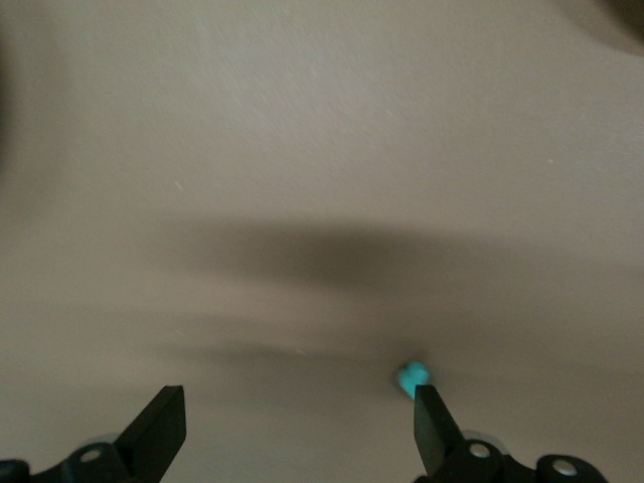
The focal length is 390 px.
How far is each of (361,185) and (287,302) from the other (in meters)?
0.077

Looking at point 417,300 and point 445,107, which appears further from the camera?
point 417,300

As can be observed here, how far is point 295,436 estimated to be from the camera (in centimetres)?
23.9

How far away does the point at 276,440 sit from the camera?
0.239m

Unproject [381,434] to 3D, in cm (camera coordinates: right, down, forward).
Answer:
(3.5, 11.7, 24.0)

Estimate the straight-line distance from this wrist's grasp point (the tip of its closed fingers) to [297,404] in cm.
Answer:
7.8

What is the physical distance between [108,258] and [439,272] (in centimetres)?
18.4

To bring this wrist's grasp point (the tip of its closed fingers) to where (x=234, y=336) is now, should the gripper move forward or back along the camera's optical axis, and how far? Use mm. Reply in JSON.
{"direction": "forward", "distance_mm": 60}

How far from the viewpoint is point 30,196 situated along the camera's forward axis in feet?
0.672

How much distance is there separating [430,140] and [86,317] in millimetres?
214

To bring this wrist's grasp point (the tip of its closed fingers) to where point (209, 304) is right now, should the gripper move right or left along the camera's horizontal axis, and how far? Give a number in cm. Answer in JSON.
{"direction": "left", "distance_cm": 5.5}

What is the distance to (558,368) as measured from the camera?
234mm

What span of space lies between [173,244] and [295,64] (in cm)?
11.4

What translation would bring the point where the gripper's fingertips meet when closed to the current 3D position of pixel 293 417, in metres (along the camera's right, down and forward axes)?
(-0.009, 0.042, 0.072)

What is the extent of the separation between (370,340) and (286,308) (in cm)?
5.3

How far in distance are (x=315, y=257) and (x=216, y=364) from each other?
0.087m

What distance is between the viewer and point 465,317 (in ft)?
0.739

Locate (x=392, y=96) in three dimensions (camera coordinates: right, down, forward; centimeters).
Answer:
(3.5, -7.7, 19.9)

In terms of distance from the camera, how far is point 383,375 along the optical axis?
9.14 inches

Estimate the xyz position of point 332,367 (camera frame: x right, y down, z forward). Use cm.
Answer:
(0.4, 7.2, 23.0)

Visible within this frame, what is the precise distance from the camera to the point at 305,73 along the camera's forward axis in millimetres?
196

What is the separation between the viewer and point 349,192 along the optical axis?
209mm

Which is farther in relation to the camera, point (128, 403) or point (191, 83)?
point (128, 403)

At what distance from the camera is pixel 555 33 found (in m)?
0.194

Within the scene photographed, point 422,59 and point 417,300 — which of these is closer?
point 422,59
